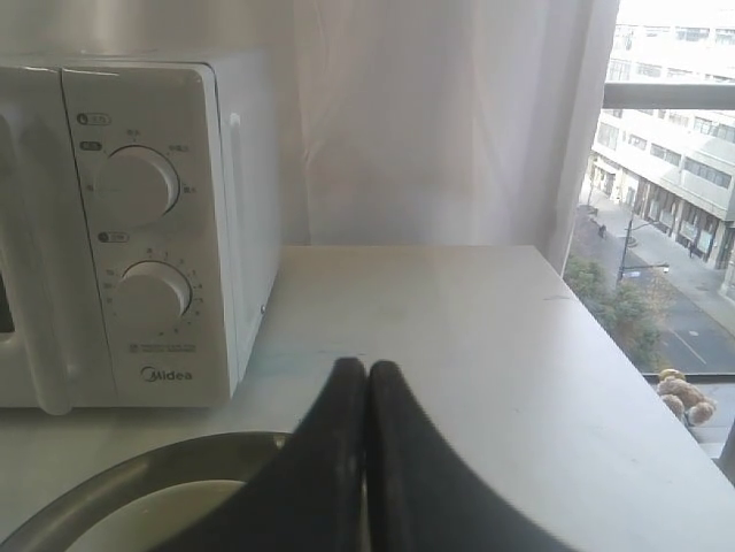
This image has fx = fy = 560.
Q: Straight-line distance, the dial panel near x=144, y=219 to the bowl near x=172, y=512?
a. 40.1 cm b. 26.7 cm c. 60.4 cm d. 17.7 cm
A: d. 17.7 cm
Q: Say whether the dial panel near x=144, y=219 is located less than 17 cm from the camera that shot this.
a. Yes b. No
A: b. No
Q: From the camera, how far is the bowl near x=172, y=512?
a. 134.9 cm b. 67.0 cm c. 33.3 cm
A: c. 33.3 cm
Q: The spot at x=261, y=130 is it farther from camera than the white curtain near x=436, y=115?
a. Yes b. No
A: b. No
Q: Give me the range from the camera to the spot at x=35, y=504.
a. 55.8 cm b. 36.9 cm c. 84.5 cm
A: b. 36.9 cm
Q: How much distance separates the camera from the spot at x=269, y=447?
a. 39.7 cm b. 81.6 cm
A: a. 39.7 cm
